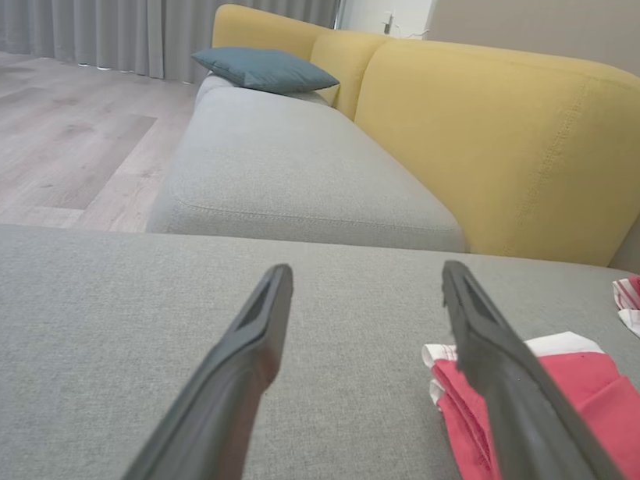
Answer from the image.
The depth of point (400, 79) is 1210 mm.
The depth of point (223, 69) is 1644 mm.
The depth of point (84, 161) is 1509 mm.
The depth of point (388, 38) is 1578 mm.
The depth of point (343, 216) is 650 mm.
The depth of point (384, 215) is 678 mm.
